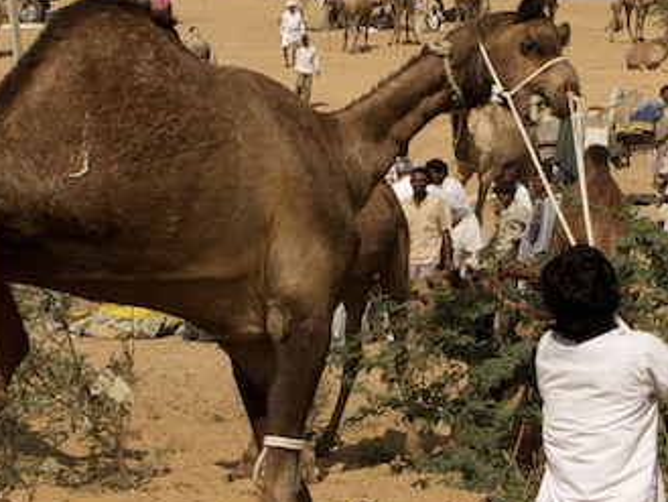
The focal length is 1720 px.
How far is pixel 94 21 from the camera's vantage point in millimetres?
7498

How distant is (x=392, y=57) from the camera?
3909 cm

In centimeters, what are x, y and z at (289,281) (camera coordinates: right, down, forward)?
(-19, 13, 759)

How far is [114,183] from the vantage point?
725 cm

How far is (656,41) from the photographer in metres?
40.5

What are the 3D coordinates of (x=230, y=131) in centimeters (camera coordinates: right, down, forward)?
(-45, -52, 756)

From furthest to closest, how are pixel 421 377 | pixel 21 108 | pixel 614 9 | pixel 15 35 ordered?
pixel 614 9 > pixel 15 35 > pixel 421 377 > pixel 21 108

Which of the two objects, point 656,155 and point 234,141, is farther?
point 656,155

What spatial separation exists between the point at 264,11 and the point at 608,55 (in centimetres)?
1196

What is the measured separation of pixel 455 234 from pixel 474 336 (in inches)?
351

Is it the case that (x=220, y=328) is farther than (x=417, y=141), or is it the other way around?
(x=417, y=141)

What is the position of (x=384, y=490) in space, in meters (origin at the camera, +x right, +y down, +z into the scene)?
(0.36, 1.69, 12.09)

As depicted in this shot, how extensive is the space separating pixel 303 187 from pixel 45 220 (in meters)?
1.16

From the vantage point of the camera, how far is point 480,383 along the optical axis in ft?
26.6

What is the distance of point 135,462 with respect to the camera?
41.2 ft

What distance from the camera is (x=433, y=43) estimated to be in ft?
28.3

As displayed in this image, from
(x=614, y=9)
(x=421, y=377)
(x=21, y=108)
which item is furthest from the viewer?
(x=614, y=9)

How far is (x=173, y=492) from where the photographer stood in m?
12.0

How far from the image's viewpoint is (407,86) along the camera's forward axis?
27.5 feet

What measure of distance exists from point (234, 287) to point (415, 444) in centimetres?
549

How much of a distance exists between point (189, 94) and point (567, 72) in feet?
6.43

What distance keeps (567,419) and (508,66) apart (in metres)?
3.30

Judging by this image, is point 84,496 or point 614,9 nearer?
point 84,496
